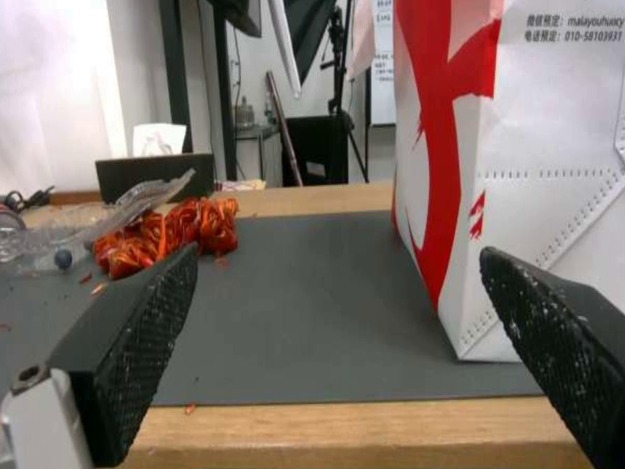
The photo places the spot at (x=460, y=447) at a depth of 17 cm.
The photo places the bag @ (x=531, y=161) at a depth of 20 cm.
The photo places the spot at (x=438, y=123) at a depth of 25 cm.
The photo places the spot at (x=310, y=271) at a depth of 39 cm.
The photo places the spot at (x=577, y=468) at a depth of 17 cm.
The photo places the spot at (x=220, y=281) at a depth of 37 cm.
